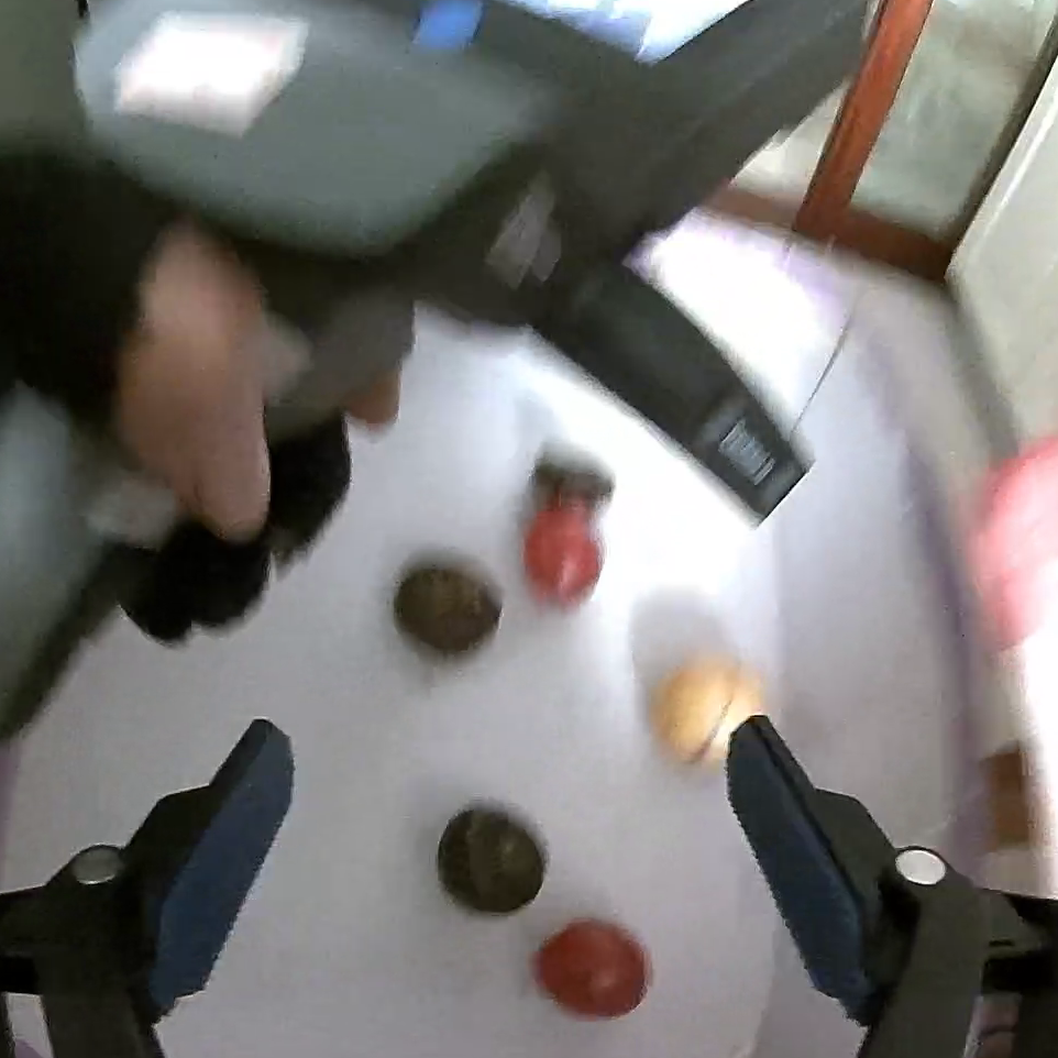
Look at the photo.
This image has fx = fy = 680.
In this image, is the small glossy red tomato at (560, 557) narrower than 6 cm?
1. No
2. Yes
2. Yes
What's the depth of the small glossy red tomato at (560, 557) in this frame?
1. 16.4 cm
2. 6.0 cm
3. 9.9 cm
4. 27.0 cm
4. 27.0 cm
